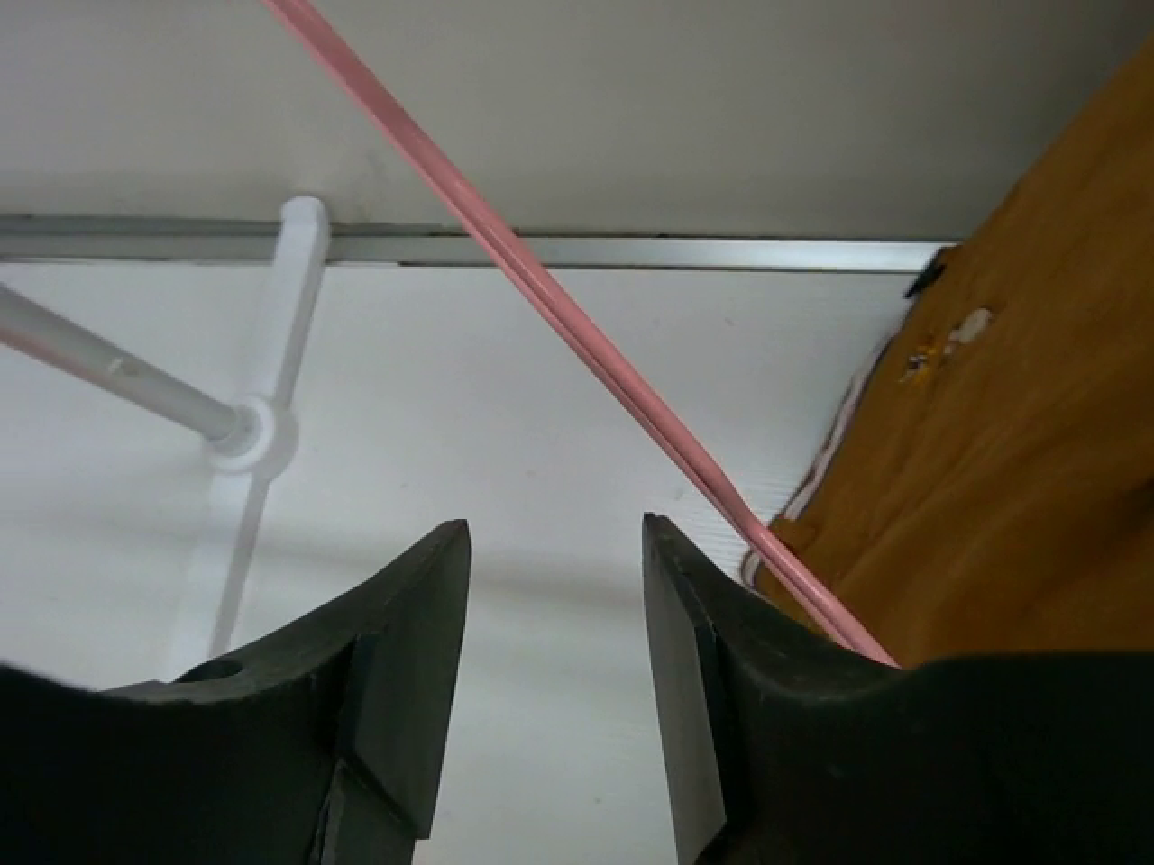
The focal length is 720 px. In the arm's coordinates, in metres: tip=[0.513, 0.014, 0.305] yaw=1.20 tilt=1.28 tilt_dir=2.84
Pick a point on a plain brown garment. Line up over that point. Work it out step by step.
Plain brown garment: at (979, 518)
Spot straight below the gripper: (685, 655)
Offset right in the picture: about 0.102 m
Offset up in the picture: about 0.014 m
Picture right, in the arm's axes = (cos(yaw), sin(yaw)) = (cos(1.20), sin(1.20)) = (0.362, 0.932)
Picture up, in the arm's axes = (-sin(yaw), cos(yaw)) = (-0.932, 0.362)
Move = offset right * picture right + offset up * picture up = 0.102 * (0.362, 0.932) + 0.014 * (-0.932, 0.362) = (0.024, 0.100) m
Goal = tip + move = (0.513, 0.014) + (0.024, 0.100) = (0.537, 0.114) m
Distance to move = sqrt(0.024^2 + 0.100^2) = 0.103 m
Lined up before the move (within 0.02 m)? 0.103 >= 0.02, so no
